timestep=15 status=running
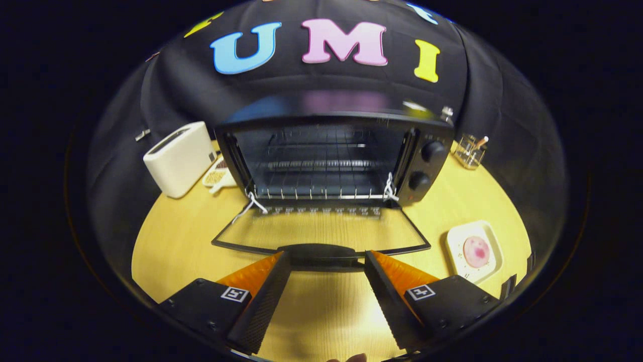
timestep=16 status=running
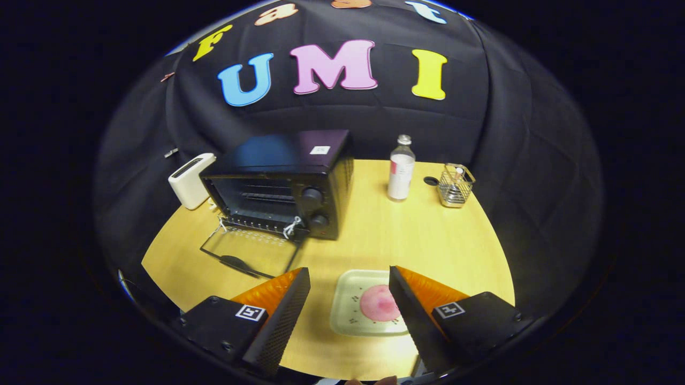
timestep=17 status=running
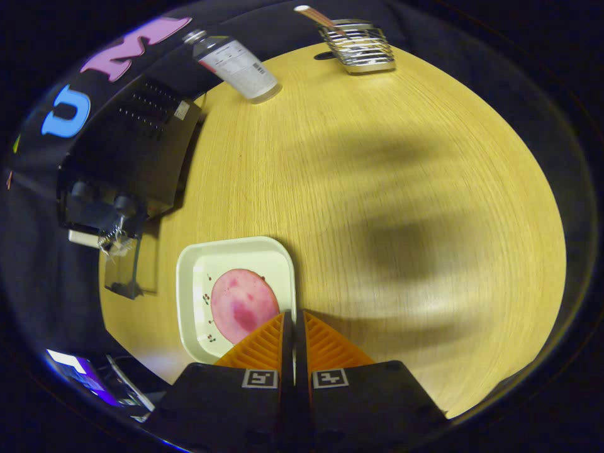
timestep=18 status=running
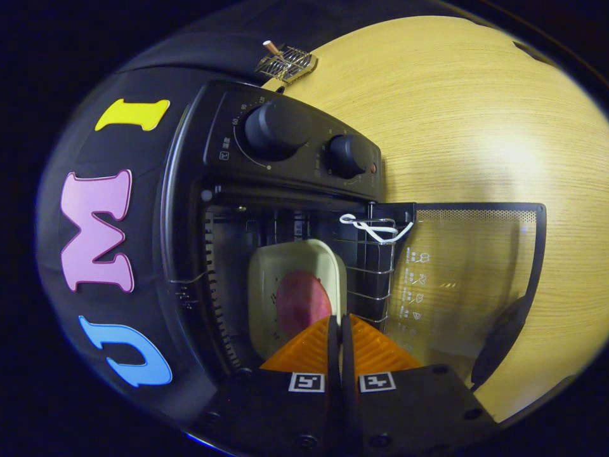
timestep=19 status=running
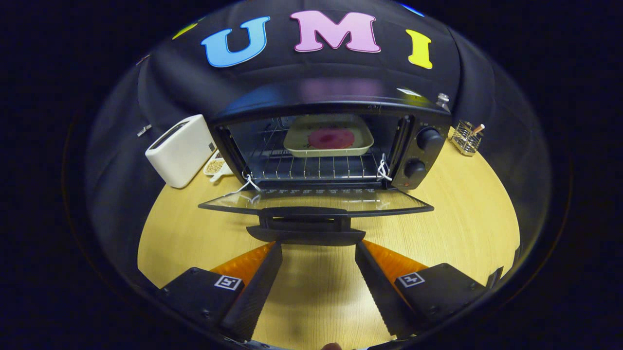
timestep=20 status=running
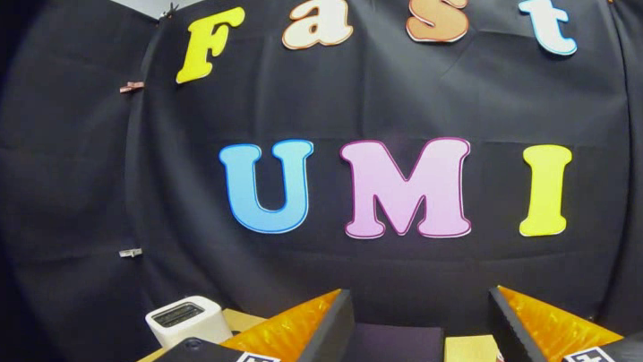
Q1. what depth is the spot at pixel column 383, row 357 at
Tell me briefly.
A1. Somewhere near 387 millimetres.

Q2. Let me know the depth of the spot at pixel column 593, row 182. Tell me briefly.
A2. Roughly 620 millimetres.

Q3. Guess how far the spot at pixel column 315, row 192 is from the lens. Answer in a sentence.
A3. I'd say 900 millimetres.

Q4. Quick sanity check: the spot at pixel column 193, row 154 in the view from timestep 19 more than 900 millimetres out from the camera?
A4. no

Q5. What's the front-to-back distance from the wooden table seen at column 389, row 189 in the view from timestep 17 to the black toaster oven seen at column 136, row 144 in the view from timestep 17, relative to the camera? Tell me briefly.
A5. by 43 millimetres

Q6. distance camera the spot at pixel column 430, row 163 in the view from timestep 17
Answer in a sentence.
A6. I'd estimate 131 millimetres.

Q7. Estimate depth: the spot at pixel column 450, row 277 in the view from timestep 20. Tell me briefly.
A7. Looks like 780 millimetres.

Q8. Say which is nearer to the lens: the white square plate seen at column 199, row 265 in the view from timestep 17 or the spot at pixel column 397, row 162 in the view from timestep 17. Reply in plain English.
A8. Closer: the spot at pixel column 397, row 162 in the view from timestep 17

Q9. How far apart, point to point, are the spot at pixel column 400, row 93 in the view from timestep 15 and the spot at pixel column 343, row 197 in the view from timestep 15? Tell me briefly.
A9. Estimated: 670 millimetres.

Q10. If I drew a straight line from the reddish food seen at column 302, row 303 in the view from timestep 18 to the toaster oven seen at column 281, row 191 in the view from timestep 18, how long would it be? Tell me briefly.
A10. Somewhere around 113 millimetres.

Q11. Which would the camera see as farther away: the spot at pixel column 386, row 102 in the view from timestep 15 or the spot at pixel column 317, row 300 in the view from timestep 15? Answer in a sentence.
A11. The spot at pixel column 386, row 102 in the view from timestep 15 sits farther back.

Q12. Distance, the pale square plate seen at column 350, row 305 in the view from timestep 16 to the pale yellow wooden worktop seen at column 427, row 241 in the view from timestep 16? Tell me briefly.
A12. 226 millimetres or so.

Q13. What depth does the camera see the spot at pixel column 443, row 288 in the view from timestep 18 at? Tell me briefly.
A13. About 156 millimetres from the camera.

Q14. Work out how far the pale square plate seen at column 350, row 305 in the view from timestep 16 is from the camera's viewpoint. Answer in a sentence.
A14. It's roughly 251 millimetres from the lens.

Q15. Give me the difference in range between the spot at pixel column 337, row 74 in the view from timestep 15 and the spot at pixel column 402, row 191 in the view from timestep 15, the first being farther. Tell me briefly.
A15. Something like 258 millimetres.

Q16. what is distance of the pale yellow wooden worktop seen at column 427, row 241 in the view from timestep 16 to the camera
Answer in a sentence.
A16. I'd estimate 352 millimetres.

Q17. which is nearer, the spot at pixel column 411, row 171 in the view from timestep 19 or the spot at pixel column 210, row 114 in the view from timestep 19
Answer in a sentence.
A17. The spot at pixel column 411, row 171 in the view from timestep 19 is nearer.

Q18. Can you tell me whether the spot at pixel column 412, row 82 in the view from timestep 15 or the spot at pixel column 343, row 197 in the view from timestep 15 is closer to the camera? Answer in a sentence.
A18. That's the spot at pixel column 343, row 197 in the view from timestep 15.

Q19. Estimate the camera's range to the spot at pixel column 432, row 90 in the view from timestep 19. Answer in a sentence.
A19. The spot at pixel column 432, row 90 in the view from timestep 19 sits about 519 millimetres away.

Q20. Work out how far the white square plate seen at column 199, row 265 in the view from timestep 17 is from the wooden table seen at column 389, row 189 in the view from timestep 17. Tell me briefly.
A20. 203 millimetres or so.

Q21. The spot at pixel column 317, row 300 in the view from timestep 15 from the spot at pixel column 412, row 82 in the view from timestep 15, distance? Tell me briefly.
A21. About 923 millimetres, straight-line.

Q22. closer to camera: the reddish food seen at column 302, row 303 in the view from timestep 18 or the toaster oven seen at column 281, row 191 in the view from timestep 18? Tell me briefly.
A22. The toaster oven, it seems.

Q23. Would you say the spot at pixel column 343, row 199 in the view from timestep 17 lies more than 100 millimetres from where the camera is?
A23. yes

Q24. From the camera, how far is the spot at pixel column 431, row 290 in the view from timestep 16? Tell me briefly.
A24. About 91 millimetres from the camera.

